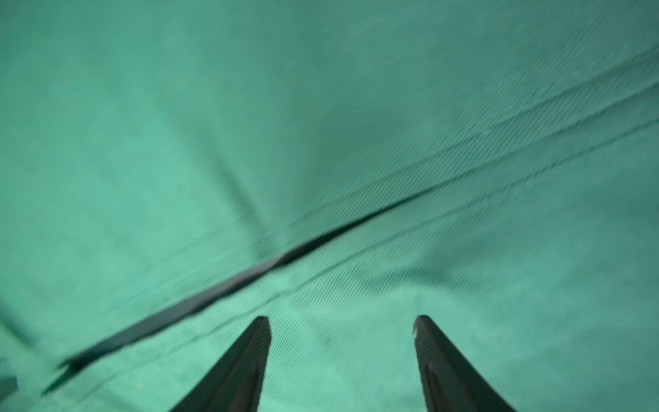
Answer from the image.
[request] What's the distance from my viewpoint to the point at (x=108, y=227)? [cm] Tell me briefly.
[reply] Roughly 13.7 cm.
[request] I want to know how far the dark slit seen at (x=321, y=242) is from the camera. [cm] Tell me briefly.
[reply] It's 12.2 cm away.
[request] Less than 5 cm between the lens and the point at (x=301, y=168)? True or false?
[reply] False
